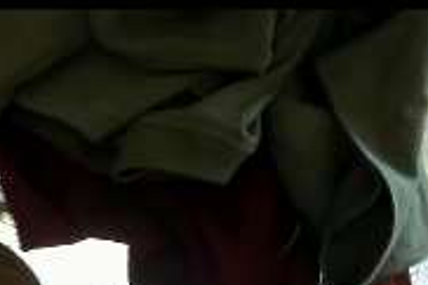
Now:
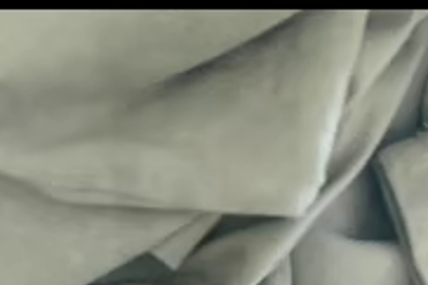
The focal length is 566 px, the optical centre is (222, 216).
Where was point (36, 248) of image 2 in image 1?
[133, 90]
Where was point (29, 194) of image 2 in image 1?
[129, 65]
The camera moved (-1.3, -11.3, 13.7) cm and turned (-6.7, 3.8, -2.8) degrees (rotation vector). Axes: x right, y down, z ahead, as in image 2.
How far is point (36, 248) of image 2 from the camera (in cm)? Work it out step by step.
Match in image 1: (133, 90)
Lens distortion: small
Corrected for the turn = (133, 90) rotated by (6.7, -3.8, 2.8) degrees = (99, 11)
Parallax in y = 11 - 248 = -237 px
Pixels from centre = 11 - 216 = -205 px
Depth = (focal length * move down - pixels from centre * move ahead) / parallax = (566 * (-11.3) - (-205) * 13.7) / (-237) = (-6395.8 - (-2808.5)) / (-237) = -3587.3 / (-237) = 15.1 cm
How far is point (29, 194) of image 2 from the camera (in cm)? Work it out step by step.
Match in image 1: (129, 65)
Lens distortion: small
Corrected for the turn = (129, 65) rotated by (6.7, -3.8, 2.8) degrees = (95, -17)
Parallax in y = -17 - 194 = -211 px
Pixels from centre = -17 - 216 = -233 px
Depth = (focal length * move down - pixels from centre * move ahead) / parallax = (566 * (-11.3) - (-233) * 13.7) / (-211) = (-6395.8 - (-3192.1)) / (-211) = -3203.7 / (-211) = 15.2 cm
